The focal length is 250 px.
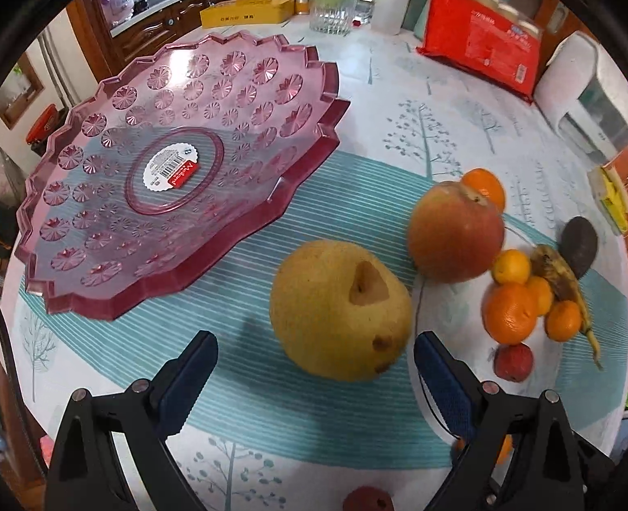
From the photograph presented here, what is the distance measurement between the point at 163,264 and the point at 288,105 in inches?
5.43

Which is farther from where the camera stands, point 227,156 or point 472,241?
point 227,156

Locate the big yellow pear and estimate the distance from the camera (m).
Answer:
[338,310], 0.094 m

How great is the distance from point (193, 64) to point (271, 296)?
0.249 metres

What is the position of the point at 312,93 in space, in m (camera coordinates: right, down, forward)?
(-0.001, -0.109, 0.143)

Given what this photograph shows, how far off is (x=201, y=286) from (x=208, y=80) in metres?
0.200

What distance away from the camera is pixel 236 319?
14.5cm

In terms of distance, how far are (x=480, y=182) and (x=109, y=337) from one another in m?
0.306

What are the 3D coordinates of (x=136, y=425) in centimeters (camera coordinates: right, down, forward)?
(-5.0, 4.7, 4.4)

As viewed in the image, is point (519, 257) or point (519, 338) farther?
point (519, 257)

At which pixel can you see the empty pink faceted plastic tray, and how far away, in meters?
[172,172], 0.176 meters

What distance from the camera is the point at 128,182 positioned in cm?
17.3

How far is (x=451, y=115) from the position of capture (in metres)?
0.238

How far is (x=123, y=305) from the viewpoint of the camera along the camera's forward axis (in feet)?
0.251

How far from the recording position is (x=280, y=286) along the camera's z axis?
0.345ft

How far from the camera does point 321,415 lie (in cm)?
12.8

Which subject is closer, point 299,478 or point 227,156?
point 299,478

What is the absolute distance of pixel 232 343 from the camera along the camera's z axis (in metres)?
0.140

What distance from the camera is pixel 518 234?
7.31 inches
